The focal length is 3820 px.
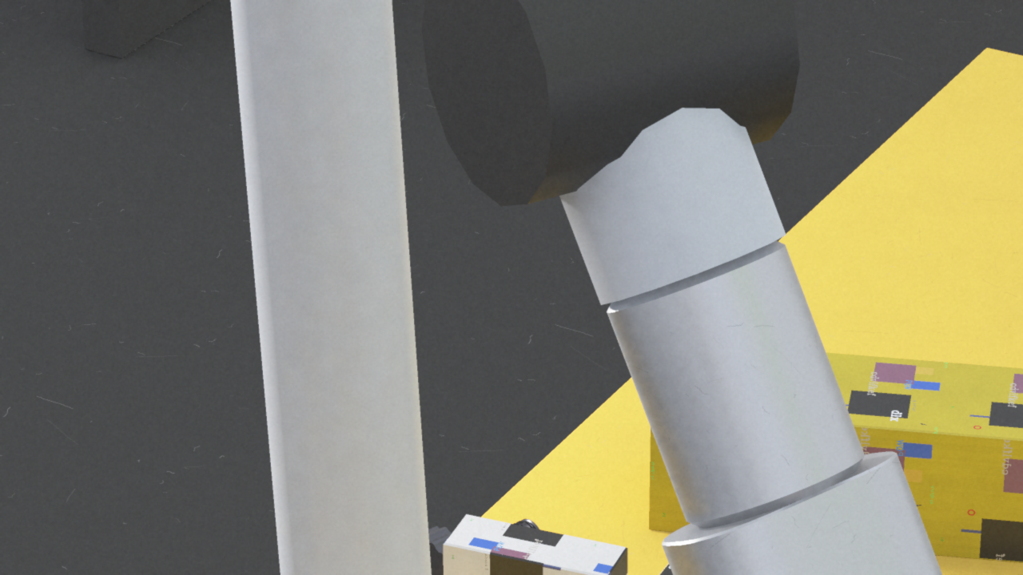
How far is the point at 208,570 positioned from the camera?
333.1 centimetres

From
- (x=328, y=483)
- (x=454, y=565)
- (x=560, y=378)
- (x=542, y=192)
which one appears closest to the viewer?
(x=542, y=192)

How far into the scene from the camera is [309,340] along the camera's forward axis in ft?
4.652

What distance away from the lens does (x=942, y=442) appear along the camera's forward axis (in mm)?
1897

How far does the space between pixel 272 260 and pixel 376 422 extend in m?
0.074

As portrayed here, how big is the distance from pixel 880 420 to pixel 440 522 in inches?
59.86

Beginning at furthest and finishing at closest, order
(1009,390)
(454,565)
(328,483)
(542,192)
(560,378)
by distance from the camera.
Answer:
(560,378) > (1009,390) > (454,565) > (328,483) > (542,192)

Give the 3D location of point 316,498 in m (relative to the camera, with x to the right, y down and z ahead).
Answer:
(-0.074, 0.080, 1.445)

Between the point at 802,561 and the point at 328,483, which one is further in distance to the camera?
the point at 328,483

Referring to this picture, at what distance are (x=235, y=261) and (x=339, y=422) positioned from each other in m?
2.412

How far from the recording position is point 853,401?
192.2cm

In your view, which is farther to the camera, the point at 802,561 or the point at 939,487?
the point at 939,487

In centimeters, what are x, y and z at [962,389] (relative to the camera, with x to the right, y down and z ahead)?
(22.8, 5.2, 193.2)

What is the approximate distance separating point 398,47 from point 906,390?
238.7cm

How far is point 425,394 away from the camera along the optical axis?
3.598 metres

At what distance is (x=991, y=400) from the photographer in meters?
1.922

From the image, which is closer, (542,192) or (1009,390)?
(542,192)

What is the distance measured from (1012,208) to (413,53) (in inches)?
80.69

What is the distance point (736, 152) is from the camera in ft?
3.650

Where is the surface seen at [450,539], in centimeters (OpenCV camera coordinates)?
(-2.9, 11.9, 179.8)

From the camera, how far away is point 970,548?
192.4 cm

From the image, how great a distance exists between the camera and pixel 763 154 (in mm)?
4037

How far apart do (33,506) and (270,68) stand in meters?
2.094
